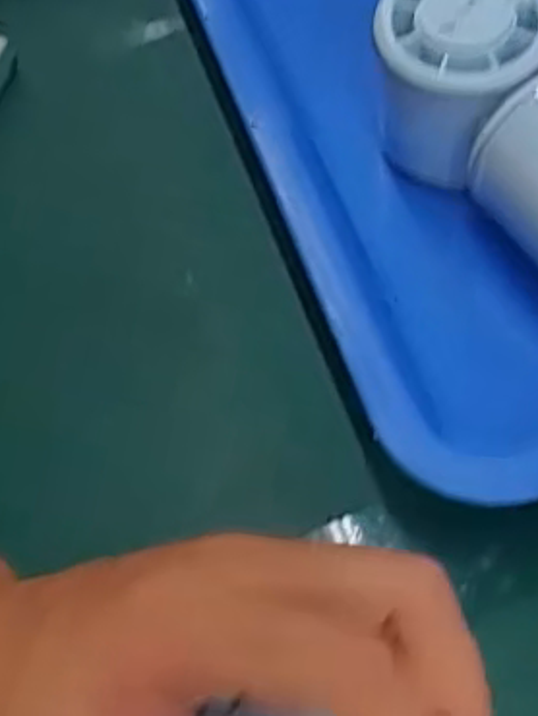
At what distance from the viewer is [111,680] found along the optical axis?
0.229 metres

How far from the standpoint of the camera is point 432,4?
351mm

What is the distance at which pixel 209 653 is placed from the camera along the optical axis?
222mm

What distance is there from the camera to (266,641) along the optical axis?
0.220 metres

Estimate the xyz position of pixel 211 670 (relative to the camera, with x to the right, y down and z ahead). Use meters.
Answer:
(-0.011, 0.062, 0.221)

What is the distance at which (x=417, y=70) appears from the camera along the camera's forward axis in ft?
1.108

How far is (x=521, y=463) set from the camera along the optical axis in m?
0.305

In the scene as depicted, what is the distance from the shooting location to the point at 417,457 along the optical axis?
0.308 m

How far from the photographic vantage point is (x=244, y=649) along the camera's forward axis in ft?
0.722

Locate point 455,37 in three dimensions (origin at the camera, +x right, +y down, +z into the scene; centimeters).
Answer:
(5.9, -10.0, 34.0)

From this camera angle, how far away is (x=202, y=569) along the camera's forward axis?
0.239 meters

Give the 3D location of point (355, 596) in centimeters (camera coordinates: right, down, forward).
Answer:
(1.8, 4.9, 22.8)
